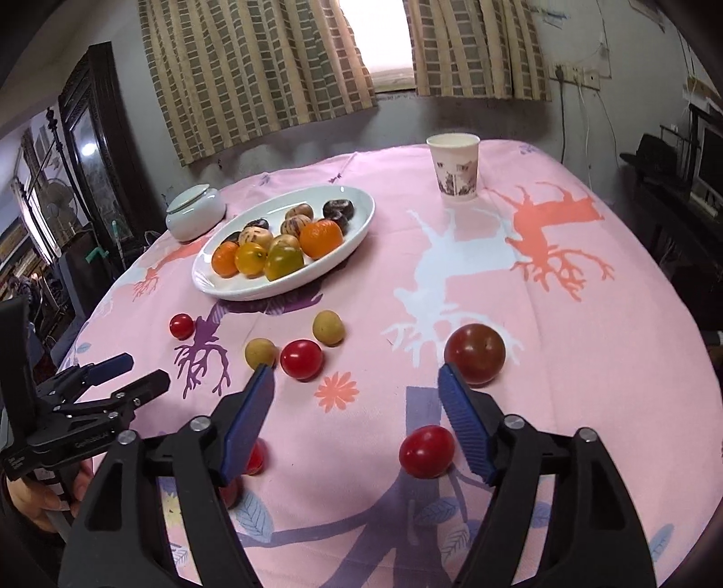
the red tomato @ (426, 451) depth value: 0.126 m
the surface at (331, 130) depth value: 0.944 m
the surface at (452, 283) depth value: 0.240 m
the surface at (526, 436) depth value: 0.063 m
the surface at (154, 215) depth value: 1.243 m
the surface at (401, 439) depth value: 0.157 m
